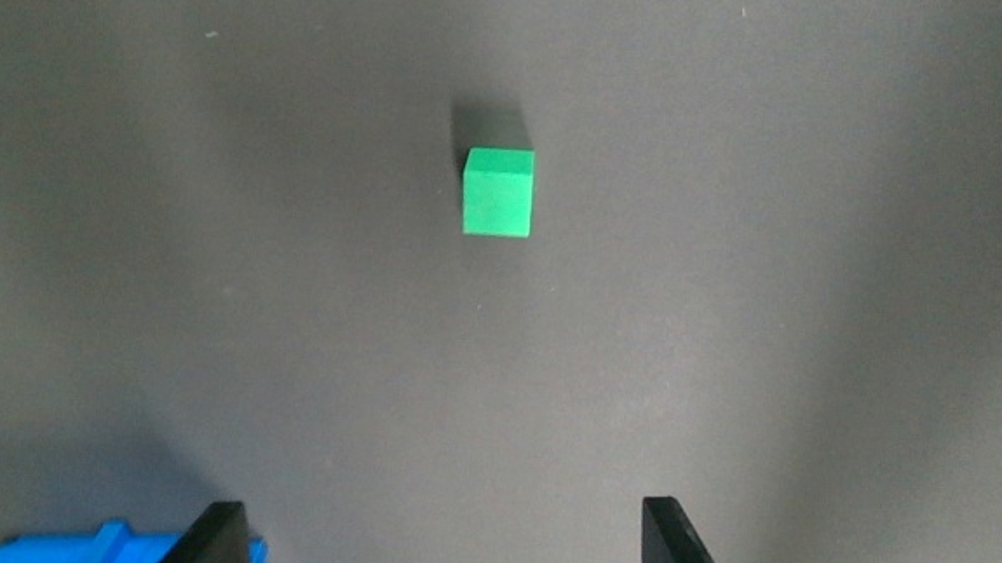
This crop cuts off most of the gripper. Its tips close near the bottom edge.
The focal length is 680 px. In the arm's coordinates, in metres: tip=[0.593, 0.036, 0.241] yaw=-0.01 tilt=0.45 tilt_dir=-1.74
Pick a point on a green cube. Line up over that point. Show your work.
Green cube: pixel (497, 185)
Spot straight below the gripper: (498, 197)
Offset right in the image ≈ 0.000 m
Offset up in the image ≈ 0.006 m
Image right, in the arm's axes = (cos(yaw), sin(yaw)) = (cos(-0.01), sin(-0.01)) = (1.000, -0.010)
Image up, in the arm's axes = (-sin(yaw), cos(yaw)) = (0.010, 1.000)
Move = offset right × image right + offset up × image up = 0.000 × (1.000, -0.010) + 0.006 × (0.010, 1.000) = (0.000, 0.006) m
Goal = tip + move = (0.593, 0.036) + (0.000, 0.006) = (0.593, 0.042) m
Length of the move = √(0.000² + 0.006²) = 0.006 m
Lined up to begin with (within 0.02 m)? 0.006 < 0.02, so yes
